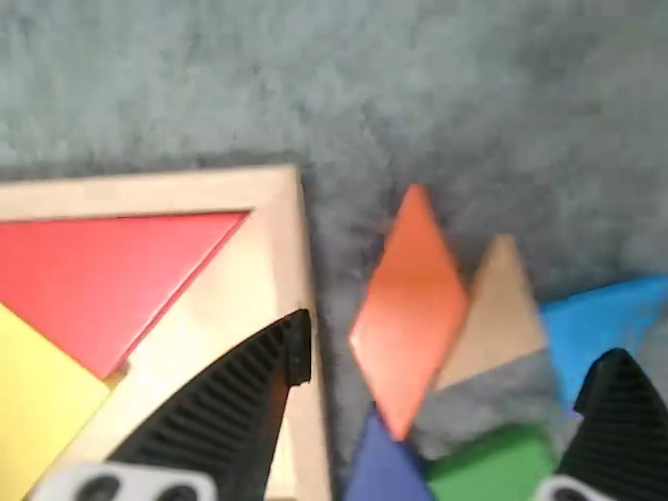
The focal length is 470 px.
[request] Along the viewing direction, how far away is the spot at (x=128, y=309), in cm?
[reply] About 14.6cm from the camera.
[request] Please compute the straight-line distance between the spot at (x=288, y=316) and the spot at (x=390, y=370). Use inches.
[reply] 1.5in or so.
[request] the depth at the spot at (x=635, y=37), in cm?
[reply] That's 12.3cm.
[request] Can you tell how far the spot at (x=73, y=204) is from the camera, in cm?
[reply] Its depth is about 14.1cm.
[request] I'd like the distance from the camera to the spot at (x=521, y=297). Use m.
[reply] The depth is 0.132m.
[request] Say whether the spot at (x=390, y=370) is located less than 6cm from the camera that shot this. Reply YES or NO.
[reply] NO
